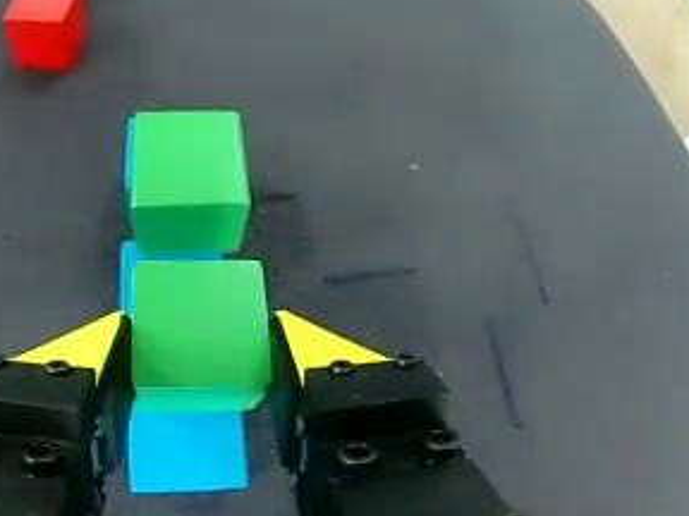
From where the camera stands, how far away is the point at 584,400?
18.9cm

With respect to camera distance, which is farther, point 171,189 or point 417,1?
point 417,1

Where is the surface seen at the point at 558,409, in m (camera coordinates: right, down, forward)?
(0.087, 0.064, 0.185)

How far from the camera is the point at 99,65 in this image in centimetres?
19.9

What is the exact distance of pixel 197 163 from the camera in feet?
0.402

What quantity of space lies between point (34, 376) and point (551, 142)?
252 millimetres

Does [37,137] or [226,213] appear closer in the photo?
[226,213]

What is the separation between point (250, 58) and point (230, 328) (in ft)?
0.533

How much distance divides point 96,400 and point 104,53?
0.627 feet

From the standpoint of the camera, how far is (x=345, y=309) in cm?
18.1

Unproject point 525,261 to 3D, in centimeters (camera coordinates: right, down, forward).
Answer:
(7.9, 0.5, 21.1)

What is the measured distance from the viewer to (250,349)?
0.341 feet

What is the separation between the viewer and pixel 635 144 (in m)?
0.271

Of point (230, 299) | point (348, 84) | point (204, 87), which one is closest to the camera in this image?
point (230, 299)

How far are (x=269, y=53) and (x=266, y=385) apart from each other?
177mm

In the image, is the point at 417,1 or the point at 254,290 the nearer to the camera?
the point at 254,290

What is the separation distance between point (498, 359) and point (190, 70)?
182 mm

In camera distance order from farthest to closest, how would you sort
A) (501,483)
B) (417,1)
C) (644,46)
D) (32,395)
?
(644,46), (417,1), (501,483), (32,395)

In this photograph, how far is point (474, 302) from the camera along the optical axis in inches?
7.72

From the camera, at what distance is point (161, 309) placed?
10.1 cm

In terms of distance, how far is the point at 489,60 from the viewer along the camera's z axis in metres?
0.267

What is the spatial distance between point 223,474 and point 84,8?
23.2 centimetres

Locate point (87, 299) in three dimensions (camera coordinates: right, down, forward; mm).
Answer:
(-85, 17, 156)
